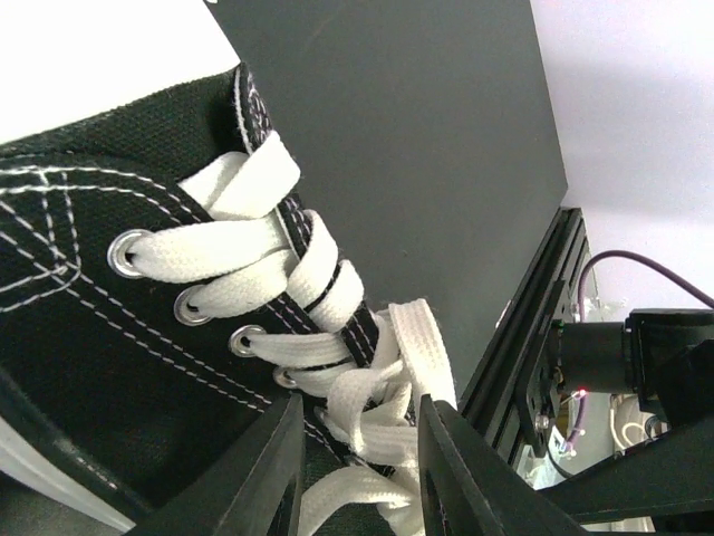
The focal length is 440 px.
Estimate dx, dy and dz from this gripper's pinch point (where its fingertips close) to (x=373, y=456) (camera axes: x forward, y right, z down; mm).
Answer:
(8, 3, 11)

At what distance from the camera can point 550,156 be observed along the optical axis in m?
0.519

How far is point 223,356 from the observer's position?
0.099 metres

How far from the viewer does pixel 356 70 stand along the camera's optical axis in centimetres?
21.0

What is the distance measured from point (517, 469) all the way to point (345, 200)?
25.1cm

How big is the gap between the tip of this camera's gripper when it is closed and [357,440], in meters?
0.010

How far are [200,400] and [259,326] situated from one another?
2.0cm

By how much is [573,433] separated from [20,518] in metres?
0.482

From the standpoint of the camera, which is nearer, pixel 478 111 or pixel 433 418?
pixel 433 418

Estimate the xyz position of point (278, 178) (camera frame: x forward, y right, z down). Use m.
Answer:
(0.091, -0.017, -0.019)

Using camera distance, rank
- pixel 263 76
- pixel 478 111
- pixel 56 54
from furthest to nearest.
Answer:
pixel 478 111 > pixel 263 76 > pixel 56 54

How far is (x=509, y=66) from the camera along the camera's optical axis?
418 millimetres

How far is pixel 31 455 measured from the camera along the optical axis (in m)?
0.076

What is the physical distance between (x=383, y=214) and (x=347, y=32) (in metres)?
0.088

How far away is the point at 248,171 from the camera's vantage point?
8.8 centimetres

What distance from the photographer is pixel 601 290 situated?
673 millimetres

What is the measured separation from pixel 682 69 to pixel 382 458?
0.609 meters

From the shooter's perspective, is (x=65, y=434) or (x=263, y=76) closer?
(x=65, y=434)

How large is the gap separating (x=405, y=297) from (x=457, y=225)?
0.282 feet

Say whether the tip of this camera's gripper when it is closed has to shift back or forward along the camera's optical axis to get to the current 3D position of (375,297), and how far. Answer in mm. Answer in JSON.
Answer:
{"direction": "forward", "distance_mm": 109}

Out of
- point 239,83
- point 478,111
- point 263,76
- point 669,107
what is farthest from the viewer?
point 669,107

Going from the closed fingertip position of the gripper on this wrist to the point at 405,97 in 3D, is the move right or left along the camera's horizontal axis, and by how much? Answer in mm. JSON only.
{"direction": "right", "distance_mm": 26}

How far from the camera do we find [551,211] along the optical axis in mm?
498

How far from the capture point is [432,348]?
107 mm

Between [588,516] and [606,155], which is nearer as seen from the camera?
[588,516]

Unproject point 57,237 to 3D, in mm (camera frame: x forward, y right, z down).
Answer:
(71, -49, -6)

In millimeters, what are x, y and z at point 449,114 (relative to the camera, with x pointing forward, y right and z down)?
(293, 61, -105)
